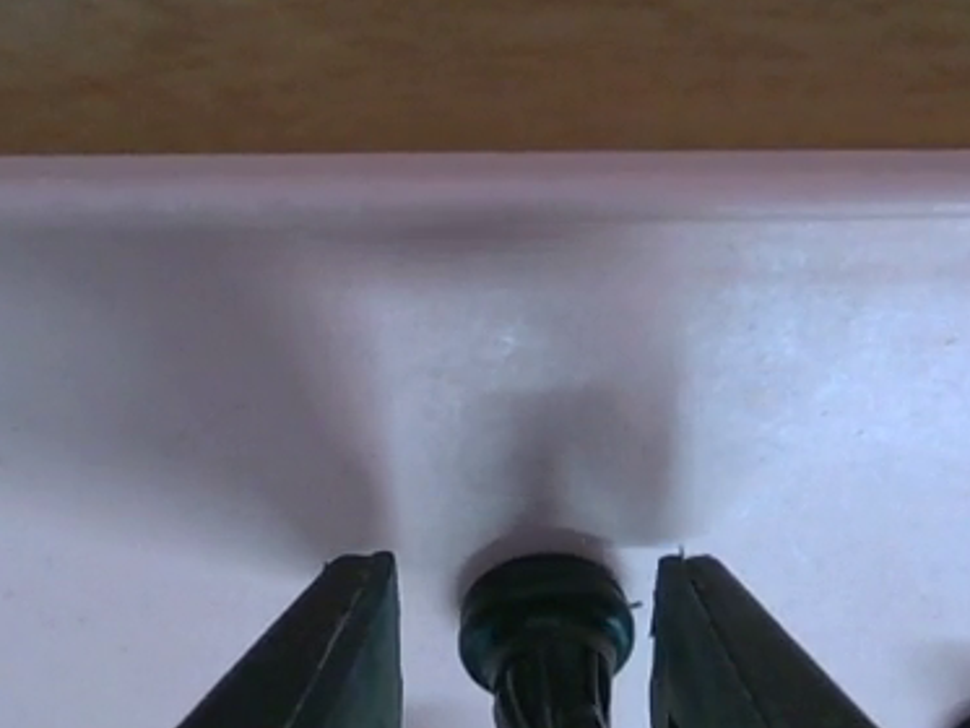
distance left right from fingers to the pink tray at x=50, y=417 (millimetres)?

42 millimeters to the left

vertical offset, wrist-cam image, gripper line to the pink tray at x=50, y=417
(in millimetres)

21 millimeters up

